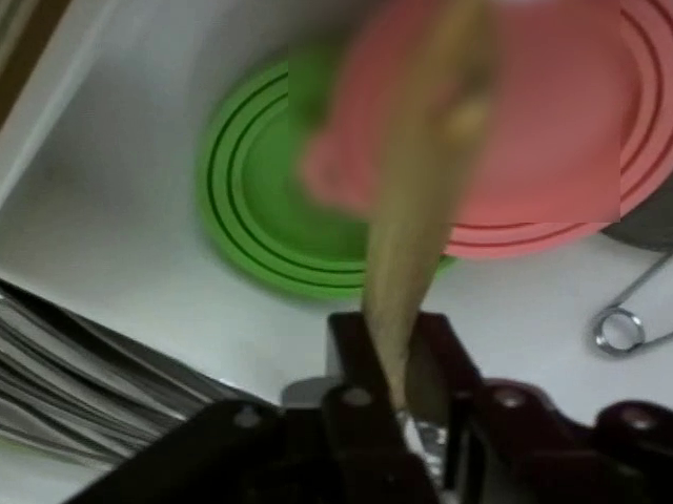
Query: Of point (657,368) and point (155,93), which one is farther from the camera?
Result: Point (657,368) is further away.
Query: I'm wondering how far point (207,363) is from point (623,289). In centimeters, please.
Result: approx 14.1 centimetres
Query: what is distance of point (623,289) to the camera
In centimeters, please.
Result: Roughly 27.1 centimetres.
